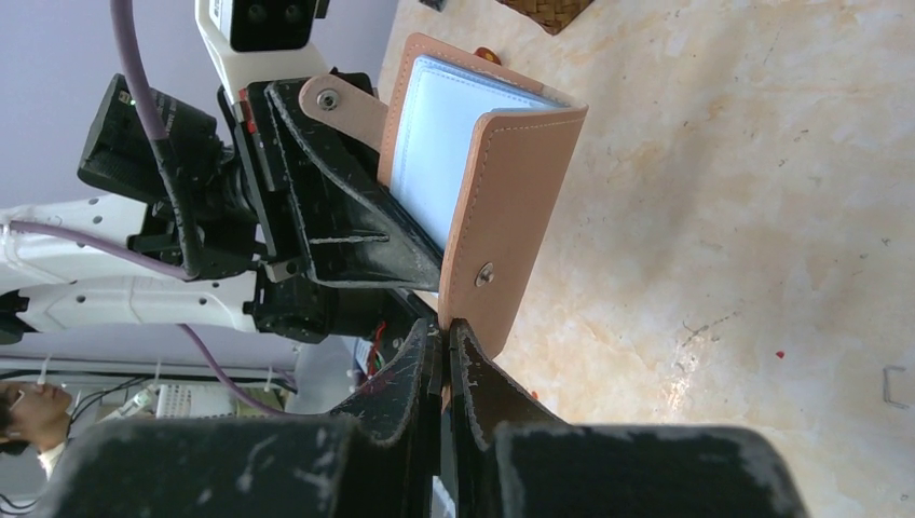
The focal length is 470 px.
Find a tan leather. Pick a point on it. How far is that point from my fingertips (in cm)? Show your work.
Where the fingertips would meet: pixel (445, 326), depth ≈ 14.9 cm
Tan leather: pixel (347, 119), depth ≈ 20.6 cm
Ahead = object depth - fingertip depth = 20.6 - 14.9 = 5.7 cm
Right of the fingertips ≈ -4.5 cm
Down from the fingertips ≈ -8.4 cm
Total distance = √(ahead² + right² + down²) = √(5.7² + (-4.5)² + (-8.4)²) = 11.1 cm
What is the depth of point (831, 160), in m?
0.201
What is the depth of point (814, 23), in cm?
21.4
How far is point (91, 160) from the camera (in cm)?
24.2
